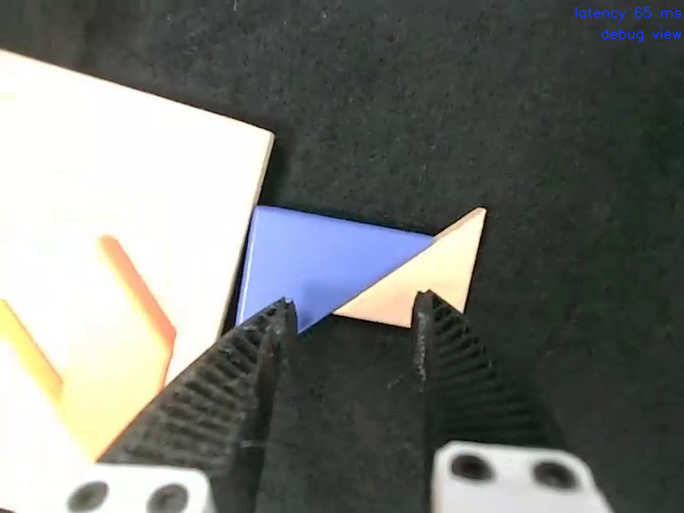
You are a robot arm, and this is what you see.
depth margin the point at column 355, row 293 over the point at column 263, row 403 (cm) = 2.8
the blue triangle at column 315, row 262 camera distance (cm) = 12.7
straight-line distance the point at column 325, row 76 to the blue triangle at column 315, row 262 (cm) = 4.8
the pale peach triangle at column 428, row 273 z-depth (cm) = 12.8
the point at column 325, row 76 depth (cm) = 12.6
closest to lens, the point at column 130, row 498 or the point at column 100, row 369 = point at column 130, row 498
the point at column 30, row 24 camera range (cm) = 12.1
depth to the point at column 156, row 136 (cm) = 12.3
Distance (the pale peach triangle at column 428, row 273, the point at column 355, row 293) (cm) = 2.0
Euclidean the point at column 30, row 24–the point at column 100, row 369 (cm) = 9.0
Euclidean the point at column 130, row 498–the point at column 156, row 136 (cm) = 8.5
